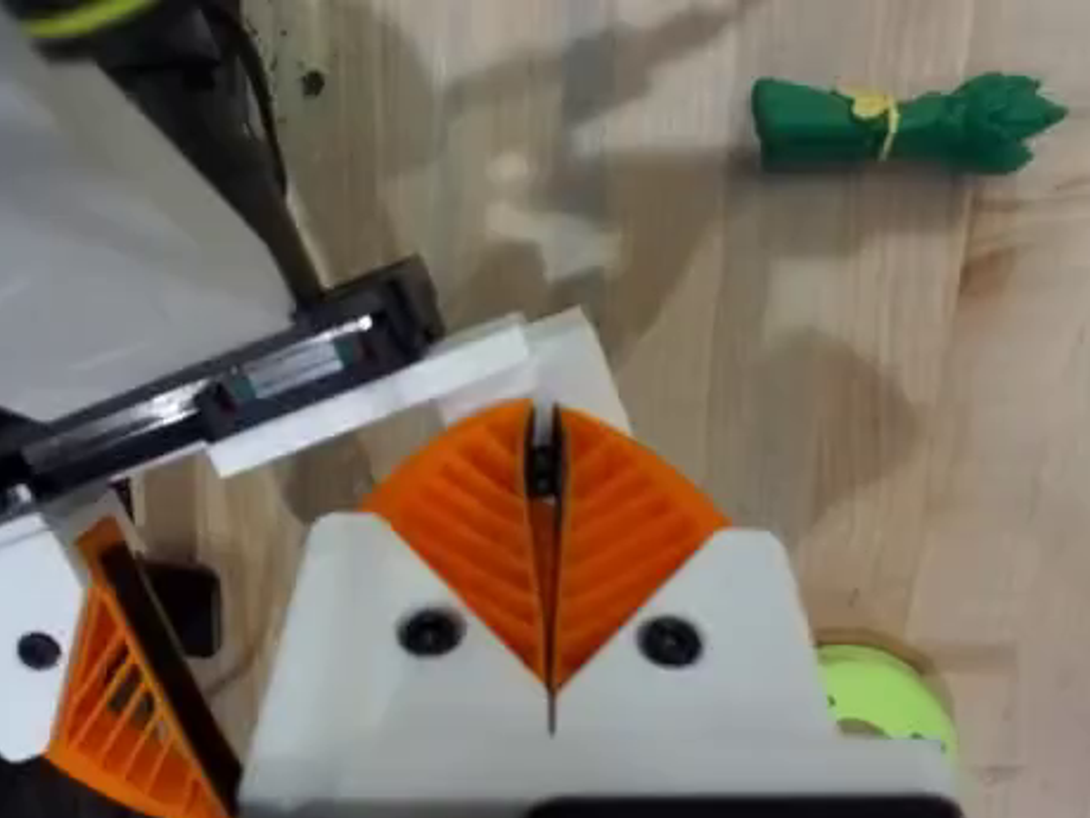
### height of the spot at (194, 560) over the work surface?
It's 0 inches up.

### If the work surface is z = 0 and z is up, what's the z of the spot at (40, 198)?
Its height is 10 inches.

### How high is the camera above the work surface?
The camera is at 14 inches.

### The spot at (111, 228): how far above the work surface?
It's 9 inches up.

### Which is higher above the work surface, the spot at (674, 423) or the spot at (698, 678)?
The spot at (698, 678) is higher.

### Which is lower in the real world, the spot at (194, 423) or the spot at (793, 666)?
It's the spot at (194, 423).

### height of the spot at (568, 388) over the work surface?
It's 7 inches up.

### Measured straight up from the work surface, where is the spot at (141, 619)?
It's 7 inches up.

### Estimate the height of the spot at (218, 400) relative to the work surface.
It's 8 inches up.

